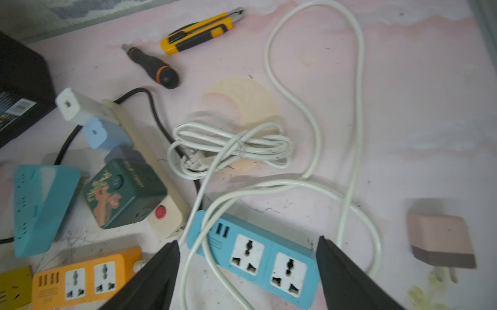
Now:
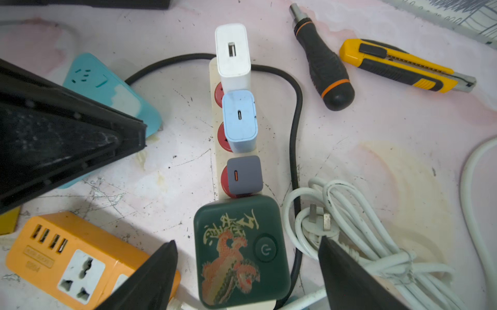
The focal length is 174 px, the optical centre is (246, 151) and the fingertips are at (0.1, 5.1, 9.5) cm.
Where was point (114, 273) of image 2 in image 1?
[91, 268]
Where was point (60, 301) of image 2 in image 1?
[71, 305]
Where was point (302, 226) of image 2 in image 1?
[184, 164]
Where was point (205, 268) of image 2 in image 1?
[94, 211]
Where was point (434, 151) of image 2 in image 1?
[245, 65]
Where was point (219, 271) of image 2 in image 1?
[101, 208]
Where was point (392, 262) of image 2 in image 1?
[228, 145]
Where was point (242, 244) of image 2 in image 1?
[107, 188]
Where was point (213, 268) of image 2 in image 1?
[98, 208]
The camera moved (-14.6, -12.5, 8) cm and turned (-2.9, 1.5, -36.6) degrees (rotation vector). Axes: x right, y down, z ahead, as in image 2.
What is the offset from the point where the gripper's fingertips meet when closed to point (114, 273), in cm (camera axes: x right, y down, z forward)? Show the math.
Match in image 1: (91, 268)
Lens distortion: small
Corrected for the turn = (91, 268) rotated by (2.9, -1.5, 36.6) degrees = (48, 143)
Shift in y = 143 - 273 = -130 px
Pixels from centre = 143 - 151 = -8 px
Depth = (focal length · move down - pixels from centre · move ahead) / shift = (174 · (-12.5) - (-8) · 8) / (-130) = (-2175 - (-64)) / (-130) = -2111 / (-130) = 16.2 cm
Right of the camera ≈ -12.2 cm
Down from the camera ≈ 10.6 cm
Offset = (right, down, depth) - fingertips = (-12.2, 10.6, 16.2) - (0.1, 5.1, 9.5) = (-12.3, 5.5, 6.7) cm
If I closed now, would that point be between the fingertips? no
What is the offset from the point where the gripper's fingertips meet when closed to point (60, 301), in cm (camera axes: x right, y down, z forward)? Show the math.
Match in image 1: (71, 305)
Lens distortion: small
Corrected for the turn = (71, 305) rotated by (2.9, -1.5, 36.6) degrees = (10, 161)
Shift in y = 161 - 301 = -140 px
Pixels from centre = 161 - 151 = 10 px
Depth = (focal length · move down - pixels from centre · move ahead) / shift = (174 · (-12.5) - 10 · 8) / (-140) = (-2175 - 80) / (-140) = -2255 / (-140) = 16.1 cm
Right of the camera ≈ -17.2 cm
Down from the camera ≈ 12.9 cm
Offset = (right, down, depth) - fingertips = (-17.2, 12.9, 16.1) - (0.1, 5.1, 9.5) = (-17.3, 7.8, 6.6) cm
If I closed now, would that point be between the fingertips? no
